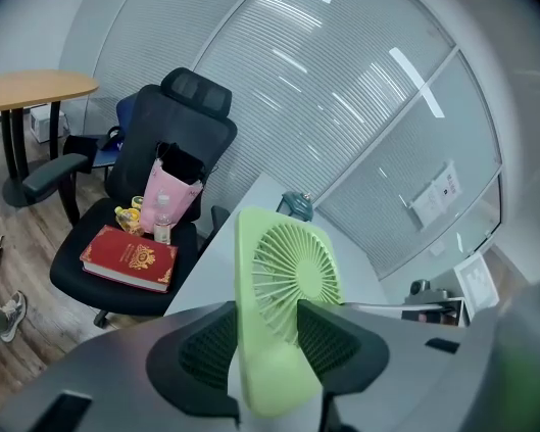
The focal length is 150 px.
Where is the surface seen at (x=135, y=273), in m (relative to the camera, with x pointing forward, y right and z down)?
(0.329, -0.378, 0.154)

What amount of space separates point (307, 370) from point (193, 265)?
56.4cm

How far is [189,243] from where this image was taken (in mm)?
610

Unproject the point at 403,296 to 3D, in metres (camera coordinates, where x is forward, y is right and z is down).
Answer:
(1.477, 1.749, 1.009)

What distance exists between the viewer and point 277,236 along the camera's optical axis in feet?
0.385

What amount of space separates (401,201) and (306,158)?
2.500 ft

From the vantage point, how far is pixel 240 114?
78.1cm

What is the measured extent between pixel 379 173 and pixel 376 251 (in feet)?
2.205

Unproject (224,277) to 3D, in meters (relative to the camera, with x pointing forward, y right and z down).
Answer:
(0.272, -0.088, 0.116)

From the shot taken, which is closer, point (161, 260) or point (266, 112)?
point (161, 260)

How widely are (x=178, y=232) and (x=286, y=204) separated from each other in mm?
552

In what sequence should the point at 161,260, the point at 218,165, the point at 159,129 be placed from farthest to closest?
the point at 218,165
the point at 159,129
the point at 161,260

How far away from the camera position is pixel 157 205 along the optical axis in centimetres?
47.8

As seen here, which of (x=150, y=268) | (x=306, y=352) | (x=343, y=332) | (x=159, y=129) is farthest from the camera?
(x=159, y=129)

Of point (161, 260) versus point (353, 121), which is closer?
point (161, 260)

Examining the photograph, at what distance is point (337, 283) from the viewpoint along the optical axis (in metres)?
0.133

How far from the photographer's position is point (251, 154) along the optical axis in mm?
886

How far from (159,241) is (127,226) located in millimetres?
139

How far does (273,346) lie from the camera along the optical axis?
84 mm

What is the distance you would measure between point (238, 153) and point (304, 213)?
0.756 m

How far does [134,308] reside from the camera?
31.6 cm

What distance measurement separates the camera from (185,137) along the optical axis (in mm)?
618
